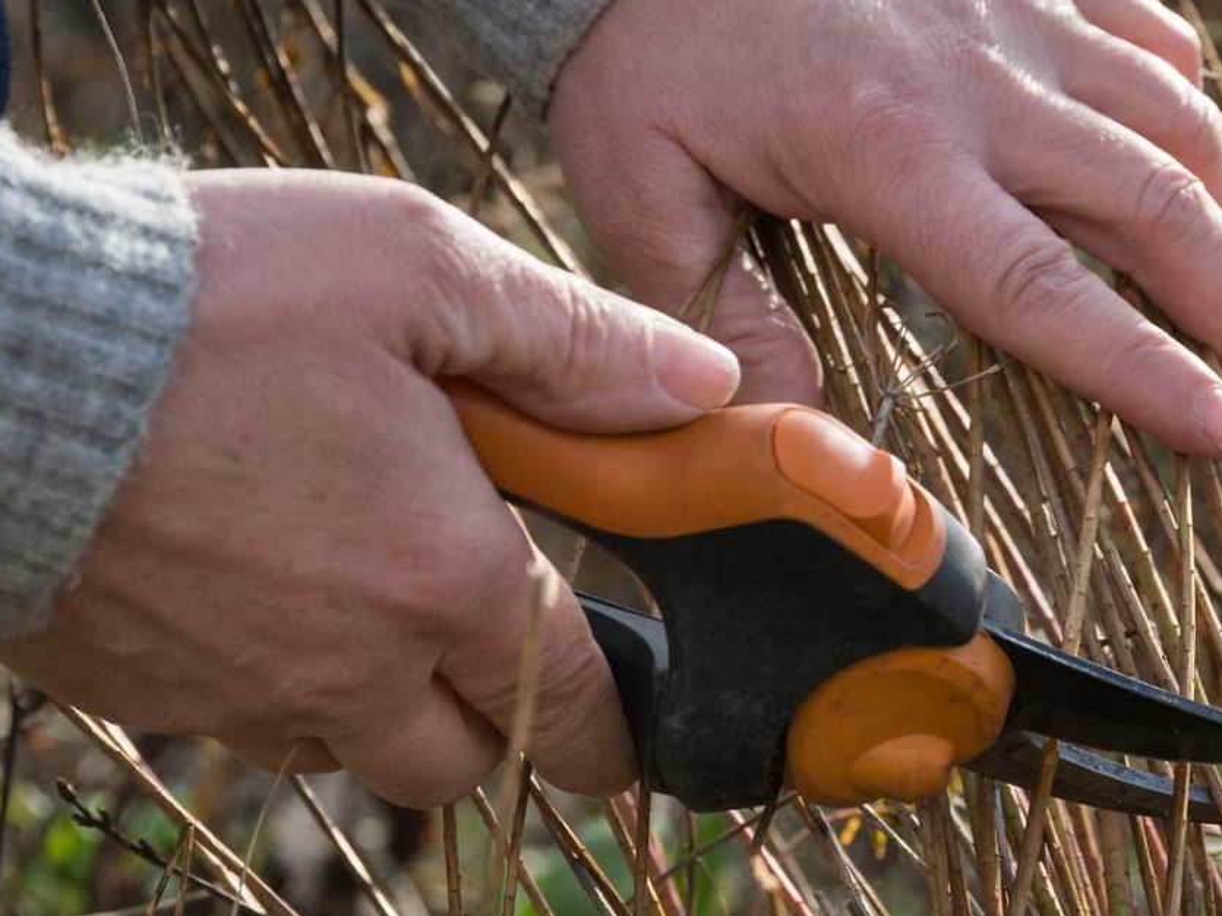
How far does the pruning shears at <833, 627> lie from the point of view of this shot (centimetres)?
I'd estimate 66.3 centimetres.
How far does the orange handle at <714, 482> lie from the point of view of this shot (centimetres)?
I'd estimate 67.0 centimetres.
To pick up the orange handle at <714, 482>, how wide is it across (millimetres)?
Approximately 23 millimetres.
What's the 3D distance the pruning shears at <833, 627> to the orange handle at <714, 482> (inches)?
It's about 1.3 inches.
